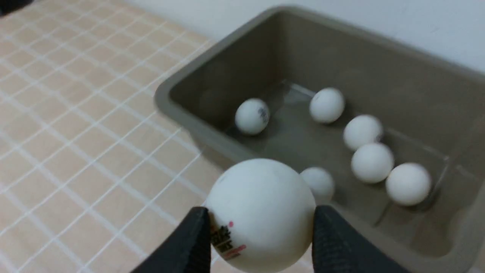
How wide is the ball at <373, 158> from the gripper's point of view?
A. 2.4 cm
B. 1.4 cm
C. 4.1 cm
C
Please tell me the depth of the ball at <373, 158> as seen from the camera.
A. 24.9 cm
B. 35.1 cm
B
